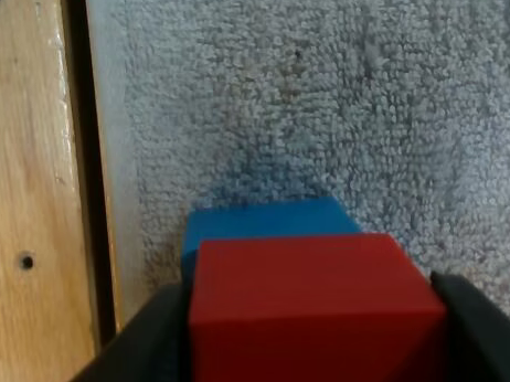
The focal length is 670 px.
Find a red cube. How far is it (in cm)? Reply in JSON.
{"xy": [311, 312], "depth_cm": 8.8}
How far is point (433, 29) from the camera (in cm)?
16.8
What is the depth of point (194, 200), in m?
0.168
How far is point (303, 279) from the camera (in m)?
0.100
